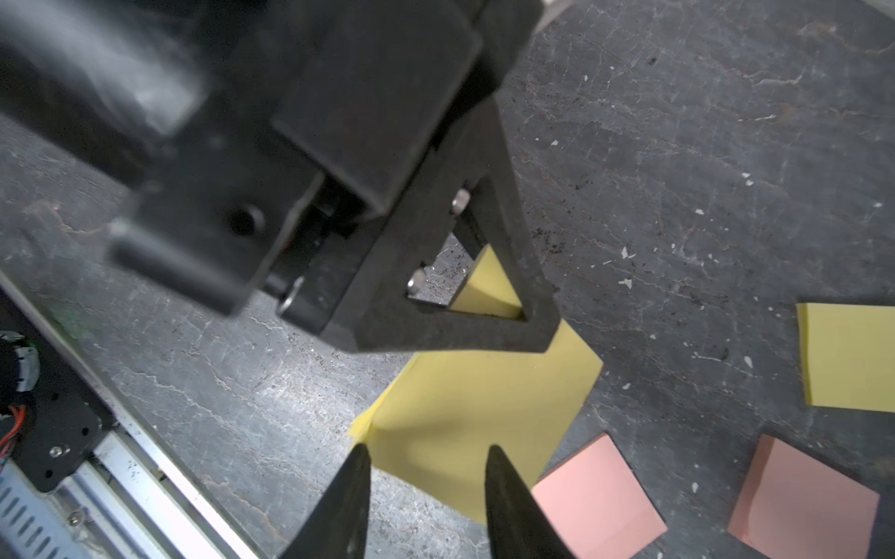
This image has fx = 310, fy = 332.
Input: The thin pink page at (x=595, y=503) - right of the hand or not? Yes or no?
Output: yes
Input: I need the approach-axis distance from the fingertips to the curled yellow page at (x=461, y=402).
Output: 14 mm
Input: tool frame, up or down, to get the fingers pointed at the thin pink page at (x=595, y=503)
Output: down
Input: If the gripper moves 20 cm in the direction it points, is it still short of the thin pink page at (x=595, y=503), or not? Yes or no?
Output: no
